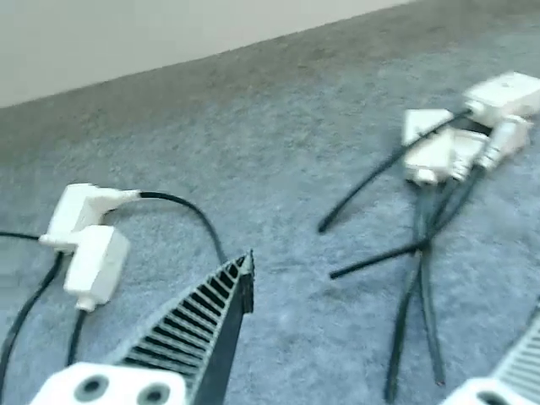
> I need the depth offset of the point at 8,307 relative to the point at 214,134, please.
-7.6 cm
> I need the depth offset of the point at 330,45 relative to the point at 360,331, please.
18.8 cm
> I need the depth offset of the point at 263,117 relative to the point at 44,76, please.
-12.7 cm
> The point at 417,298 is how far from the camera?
20.9 cm
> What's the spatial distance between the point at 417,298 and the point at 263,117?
20.2 cm
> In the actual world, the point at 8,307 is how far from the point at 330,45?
36.0 cm
